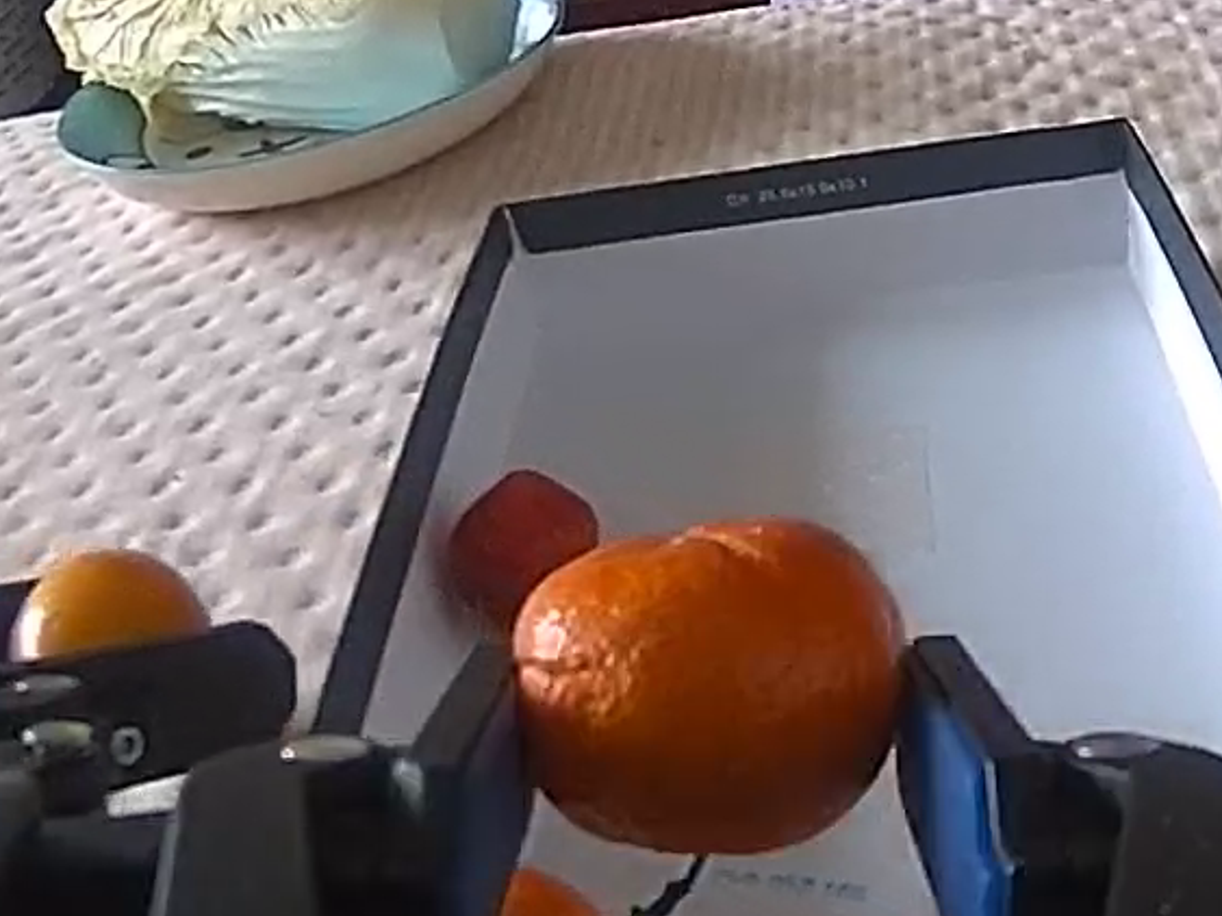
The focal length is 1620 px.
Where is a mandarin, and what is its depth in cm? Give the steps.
Location: (708, 680)
Edges: (691, 527), (742, 856)
Apparent size = √((742 − 691)² + (856 − 527)²) = 333 px
Real size ≈ 2.8 cm
Distance = focal length × real size / apparent size = 1620 × 2.8 / 333 = 13.6 cm
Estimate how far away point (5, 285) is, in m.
0.54
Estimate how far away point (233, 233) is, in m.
0.55
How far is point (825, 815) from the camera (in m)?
0.13
